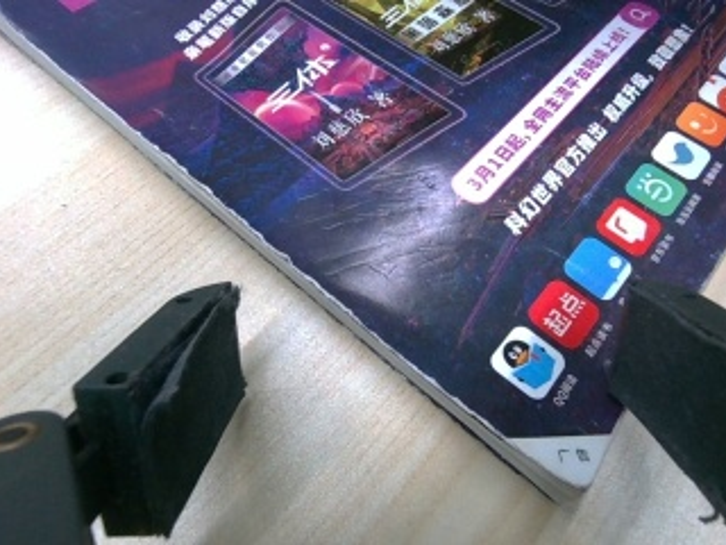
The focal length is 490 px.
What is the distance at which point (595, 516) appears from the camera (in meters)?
0.093

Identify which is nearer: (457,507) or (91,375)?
(91,375)

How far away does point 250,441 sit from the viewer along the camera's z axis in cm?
10.0

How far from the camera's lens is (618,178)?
0.121 m

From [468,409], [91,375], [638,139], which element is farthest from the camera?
[638,139]

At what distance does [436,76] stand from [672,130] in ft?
0.215

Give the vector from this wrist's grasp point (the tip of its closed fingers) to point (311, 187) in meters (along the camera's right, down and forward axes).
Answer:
(-0.028, -0.028, 0.006)

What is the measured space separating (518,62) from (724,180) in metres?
0.063

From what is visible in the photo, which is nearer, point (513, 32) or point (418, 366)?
point (418, 366)

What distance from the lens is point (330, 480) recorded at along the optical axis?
97mm

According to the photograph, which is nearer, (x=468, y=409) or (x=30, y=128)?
(x=468, y=409)

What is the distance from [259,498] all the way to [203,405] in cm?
3.1

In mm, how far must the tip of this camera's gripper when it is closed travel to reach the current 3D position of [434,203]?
24

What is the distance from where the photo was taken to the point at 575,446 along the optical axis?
0.089 m

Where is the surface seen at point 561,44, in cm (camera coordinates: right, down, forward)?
(5.9, -6.8, 14.3)

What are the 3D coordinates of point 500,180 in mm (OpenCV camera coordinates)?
(34, -23, 120)

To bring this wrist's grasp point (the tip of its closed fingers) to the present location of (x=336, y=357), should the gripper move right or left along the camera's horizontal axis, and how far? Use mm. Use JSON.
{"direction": "left", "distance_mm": 21}

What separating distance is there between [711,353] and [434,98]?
0.094 metres

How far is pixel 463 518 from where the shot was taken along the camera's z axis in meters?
0.094

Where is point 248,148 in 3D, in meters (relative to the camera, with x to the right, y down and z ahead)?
(-0.028, -0.031, 0.123)

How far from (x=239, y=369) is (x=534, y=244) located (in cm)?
7.1

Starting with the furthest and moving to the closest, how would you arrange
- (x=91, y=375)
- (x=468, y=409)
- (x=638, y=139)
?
(x=638, y=139) > (x=468, y=409) > (x=91, y=375)

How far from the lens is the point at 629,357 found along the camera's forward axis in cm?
8.0

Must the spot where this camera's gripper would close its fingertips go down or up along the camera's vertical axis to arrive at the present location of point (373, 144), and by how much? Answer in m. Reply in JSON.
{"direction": "up", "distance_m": 0.040}

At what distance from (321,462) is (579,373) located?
0.055m

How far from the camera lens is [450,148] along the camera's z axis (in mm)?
124

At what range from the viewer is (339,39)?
0.468 feet
